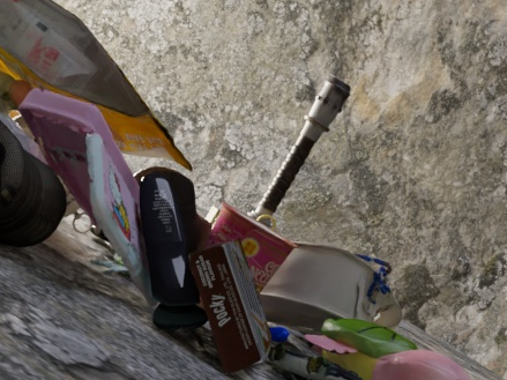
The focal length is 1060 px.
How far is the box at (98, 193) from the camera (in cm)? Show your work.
Edge pixels: (37, 88), (154, 302)
Physical size ~ 21.1 cm
Size in pixels = sqrt((154 - 37)**2 + (302 - 88)**2) = 244 px
Depth = focal length * physical size / size in pixels = 1060 * 21.1 / 244 = 91.7 cm
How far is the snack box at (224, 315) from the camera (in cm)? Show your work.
Edge pixels: (211, 246), (251, 367)
Physical size ~ 11.3 cm
Size in pixels = sqrt((251 - 211)**2 + (367 - 246)**2) = 127 px
Depth = focal length * physical size / size in pixels = 1060 * 11.3 / 127 = 94.3 cm
